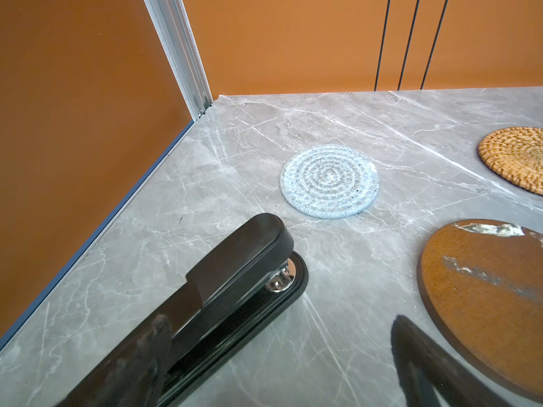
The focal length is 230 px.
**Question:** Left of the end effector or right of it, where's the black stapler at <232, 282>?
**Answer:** Left

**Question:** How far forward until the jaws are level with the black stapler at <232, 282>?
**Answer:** 3.3 centimeters

